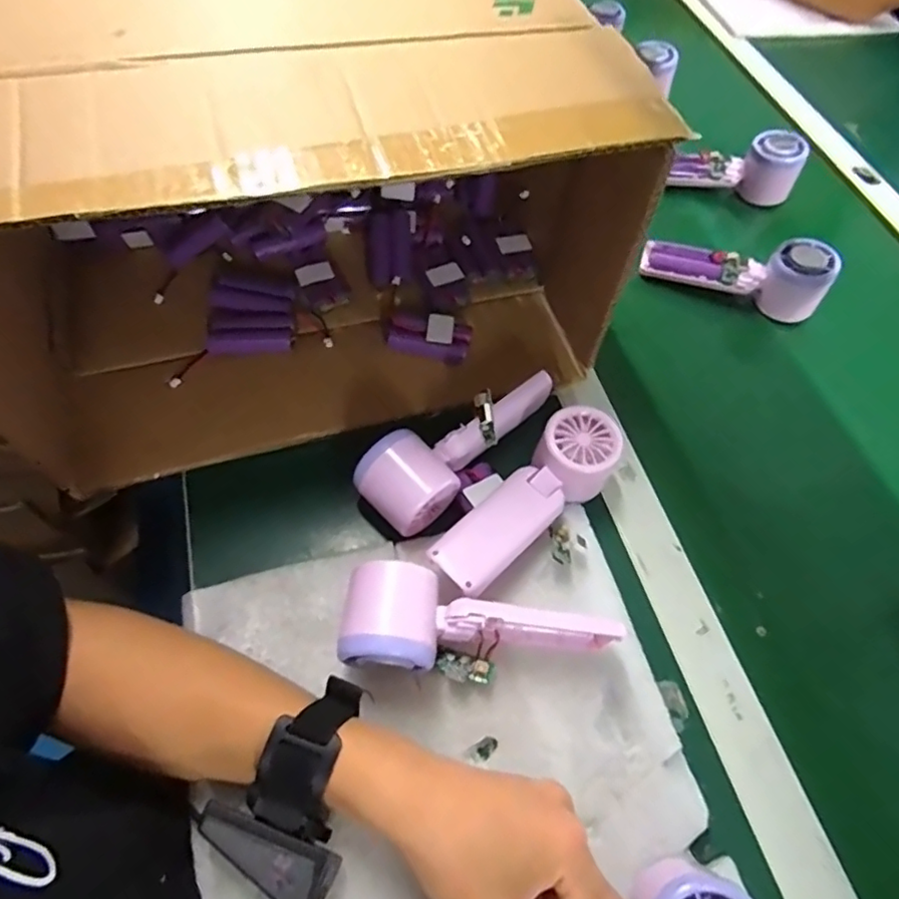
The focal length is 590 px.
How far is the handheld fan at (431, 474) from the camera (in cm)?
42.9
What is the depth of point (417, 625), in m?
0.33
